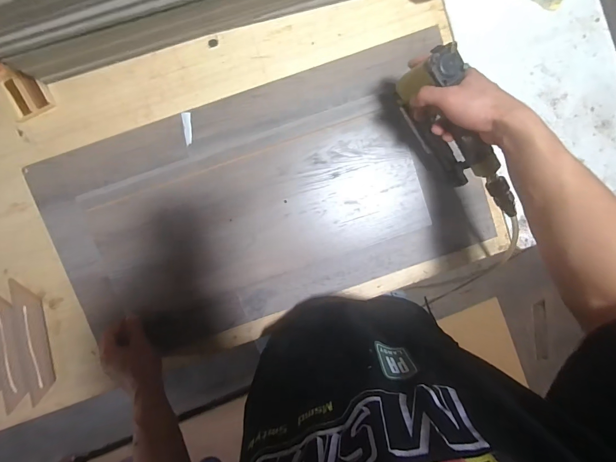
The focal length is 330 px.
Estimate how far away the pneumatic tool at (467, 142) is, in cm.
45.7
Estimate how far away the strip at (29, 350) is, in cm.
55.4
